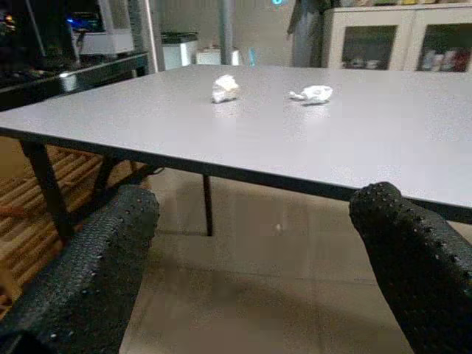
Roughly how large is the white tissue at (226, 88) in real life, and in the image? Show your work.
Physical span ~ 4.9 cm
Opposite edges: (212, 88), (239, 88)
Span in the image = 239 - 212 = 27 px
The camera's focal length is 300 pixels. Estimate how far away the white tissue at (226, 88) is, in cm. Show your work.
Depth = focal length * physical span / span in the image = 300 * 4.9 / 27 = 54.4 cm
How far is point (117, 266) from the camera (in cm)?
7.0
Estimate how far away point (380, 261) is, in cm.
8.6
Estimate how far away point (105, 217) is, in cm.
7.4
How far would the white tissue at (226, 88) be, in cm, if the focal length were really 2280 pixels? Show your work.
Depth = focal length * physical span / span in the image = 2280 * 4.9 / 27 = 413.8 cm
